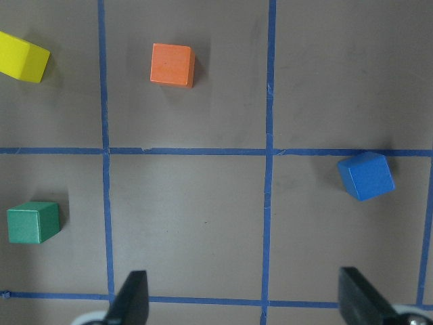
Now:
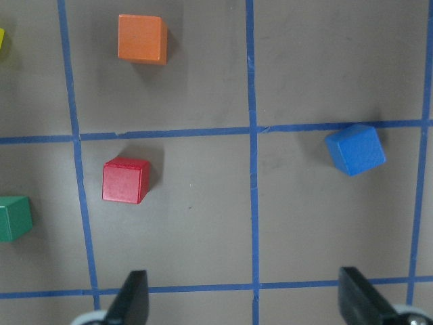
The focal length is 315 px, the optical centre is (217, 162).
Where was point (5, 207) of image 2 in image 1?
[37, 212]
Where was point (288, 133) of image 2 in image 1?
[302, 157]
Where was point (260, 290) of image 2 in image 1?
[268, 307]
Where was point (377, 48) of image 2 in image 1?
[389, 81]
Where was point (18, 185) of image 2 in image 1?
[49, 192]
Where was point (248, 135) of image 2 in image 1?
[264, 156]
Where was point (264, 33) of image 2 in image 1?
[284, 64]
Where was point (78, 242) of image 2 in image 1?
[99, 248]
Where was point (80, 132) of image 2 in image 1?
[110, 146]
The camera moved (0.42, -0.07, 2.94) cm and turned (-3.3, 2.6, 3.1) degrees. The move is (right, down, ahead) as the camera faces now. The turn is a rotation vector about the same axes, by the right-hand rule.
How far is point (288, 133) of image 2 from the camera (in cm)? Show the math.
Same point in image 1: (302, 157)
Lens distortion: small
With the camera's turn undone = (302, 157) rotated by (3.3, -2.6, -3.1) degrees = (286, 135)
Disparity in x = 286 - 288 = -2 px, too small to triangulate
Depth by eye ~ 43.1 cm
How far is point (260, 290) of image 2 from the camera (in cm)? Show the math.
Same point in image 1: (268, 307)
Lens distortion: small
With the camera's turn undone = (268, 307) rotated by (3.3, -2.6, -3.1) degrees = (259, 282)
Disparity in y = 282 - 290 = -8 px, too small to triangulate
Depth by eye ~ 47.7 cm
